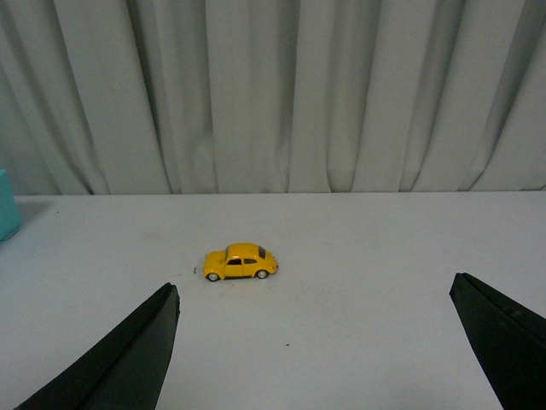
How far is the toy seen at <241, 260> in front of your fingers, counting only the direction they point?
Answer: The toy seen at <241, 260> is 277 mm ahead.
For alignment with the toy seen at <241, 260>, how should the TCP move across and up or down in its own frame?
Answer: You'd move 50 mm left and 213 mm down.
